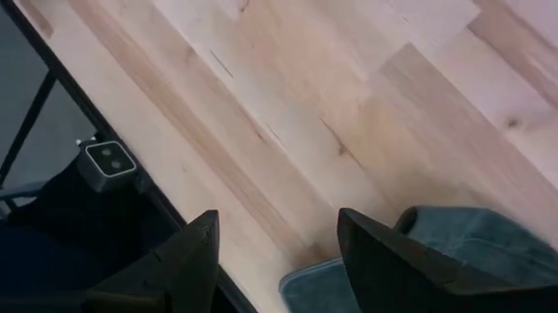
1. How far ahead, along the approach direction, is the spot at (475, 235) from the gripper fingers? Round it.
10 cm
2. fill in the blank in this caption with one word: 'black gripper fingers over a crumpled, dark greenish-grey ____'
cloth
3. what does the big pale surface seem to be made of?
it looks like it's made of wood.
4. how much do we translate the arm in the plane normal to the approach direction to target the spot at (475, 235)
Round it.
15 cm to the right, 7 cm down
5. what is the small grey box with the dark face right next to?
the edge of the table
